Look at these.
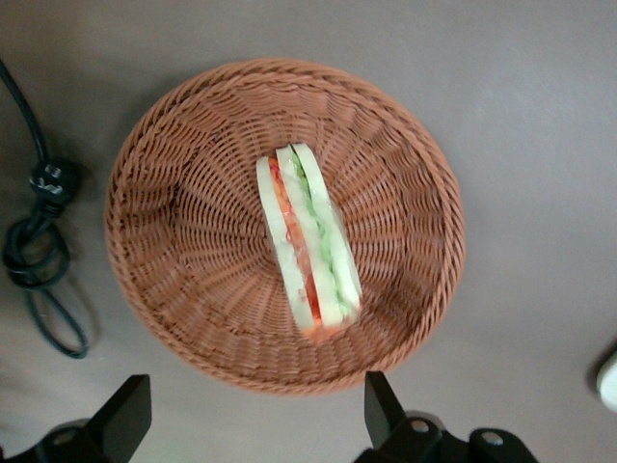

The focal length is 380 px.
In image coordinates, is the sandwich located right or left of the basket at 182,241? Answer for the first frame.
right

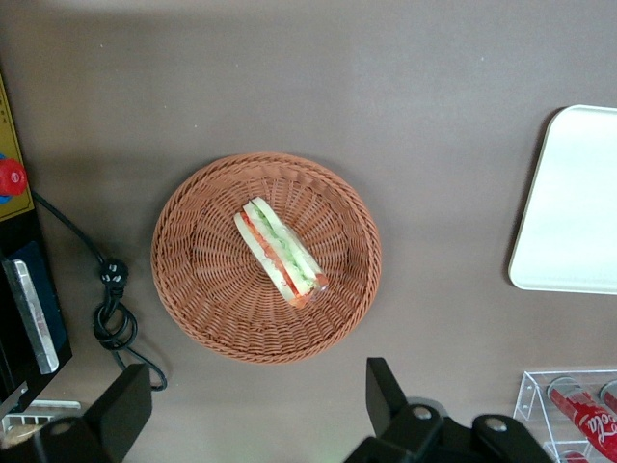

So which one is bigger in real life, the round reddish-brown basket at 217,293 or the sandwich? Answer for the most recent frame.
the round reddish-brown basket

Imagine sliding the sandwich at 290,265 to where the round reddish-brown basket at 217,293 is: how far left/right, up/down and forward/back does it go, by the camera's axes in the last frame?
left: 11.1 cm, down: 4.9 cm, forward: 11.3 cm

